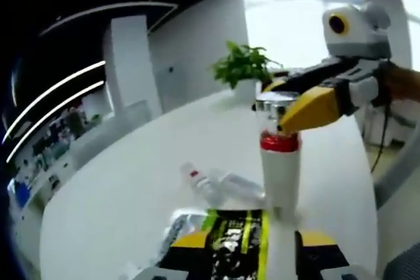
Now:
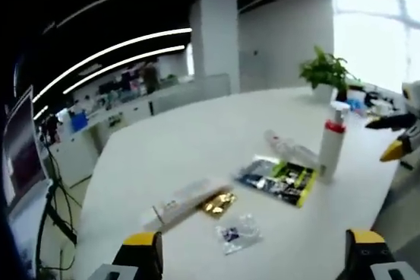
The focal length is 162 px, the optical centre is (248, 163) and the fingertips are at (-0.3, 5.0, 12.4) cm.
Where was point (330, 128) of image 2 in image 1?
[273, 148]
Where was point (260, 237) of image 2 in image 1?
out of view
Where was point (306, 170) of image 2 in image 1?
[251, 214]
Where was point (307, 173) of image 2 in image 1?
[254, 221]
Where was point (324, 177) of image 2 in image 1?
[283, 219]
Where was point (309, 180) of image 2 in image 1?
[262, 233]
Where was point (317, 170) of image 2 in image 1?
[269, 210]
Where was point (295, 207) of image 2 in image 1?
out of view
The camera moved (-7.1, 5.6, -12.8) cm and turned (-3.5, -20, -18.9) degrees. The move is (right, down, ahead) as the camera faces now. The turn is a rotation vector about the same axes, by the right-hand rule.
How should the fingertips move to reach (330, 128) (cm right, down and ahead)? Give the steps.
In image 1: (273, 148)
Lens distortion: too large to triangulate
Estimated depth ≈ 25.6 cm
Right of the camera ≈ 14.5 cm
Down from the camera ≈ -6.2 cm
Offset = (right, down, depth) - fingertips = (14.5, -6.2, 25.6) - (-0.3, 5.0, 12.4) = (14.8, -11.2, 13.2) cm
Is that point where the fingertips would close? no
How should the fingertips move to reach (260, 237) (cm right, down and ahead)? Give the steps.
In image 1: out of view, so can't triangulate
Estimated depth ≈ 22.8 cm
Right of the camera ≈ 1.9 cm
Down from the camera ≈ 11.2 cm
Offset = (right, down, depth) - fingertips = (1.9, 11.2, 22.8) - (-0.3, 5.0, 12.4) = (2.2, 6.2, 10.4) cm
Is that point where the fingertips would close? no
